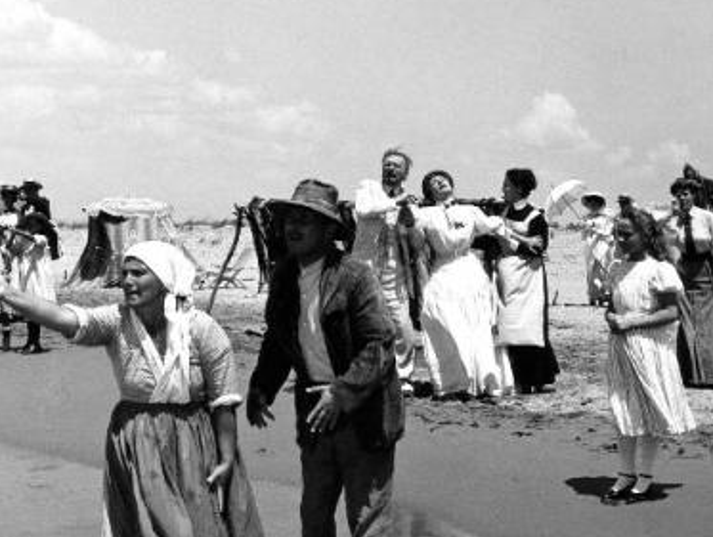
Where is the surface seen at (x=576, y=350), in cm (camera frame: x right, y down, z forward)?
(218, 82, 1471)

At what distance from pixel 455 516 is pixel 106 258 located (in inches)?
800

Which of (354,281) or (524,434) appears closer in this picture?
(354,281)

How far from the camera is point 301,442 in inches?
224

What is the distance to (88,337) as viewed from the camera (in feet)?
17.6

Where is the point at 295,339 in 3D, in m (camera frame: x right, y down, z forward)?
(-0.24, 0.28, 5.78)

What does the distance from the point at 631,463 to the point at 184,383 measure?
3408 mm

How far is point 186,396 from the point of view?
5419mm

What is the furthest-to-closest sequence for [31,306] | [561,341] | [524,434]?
[561,341] > [524,434] > [31,306]

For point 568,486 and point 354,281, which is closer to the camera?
point 354,281

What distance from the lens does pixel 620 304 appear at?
795 cm

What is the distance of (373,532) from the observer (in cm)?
563

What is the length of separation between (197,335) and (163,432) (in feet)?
1.25

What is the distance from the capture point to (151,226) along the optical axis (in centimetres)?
2868

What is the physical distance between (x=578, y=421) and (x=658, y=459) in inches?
54.1

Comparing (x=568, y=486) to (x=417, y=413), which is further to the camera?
(x=417, y=413)

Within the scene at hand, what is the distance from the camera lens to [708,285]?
1167 cm

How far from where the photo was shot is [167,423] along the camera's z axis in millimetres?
5386

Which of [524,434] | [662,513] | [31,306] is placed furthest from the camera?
[524,434]

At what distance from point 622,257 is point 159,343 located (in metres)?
3.39

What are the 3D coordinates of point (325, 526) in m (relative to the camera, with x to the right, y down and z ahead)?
(-0.12, 1.01, 5.73)

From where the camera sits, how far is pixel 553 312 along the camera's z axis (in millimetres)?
19247

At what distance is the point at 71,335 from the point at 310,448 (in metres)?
1.05
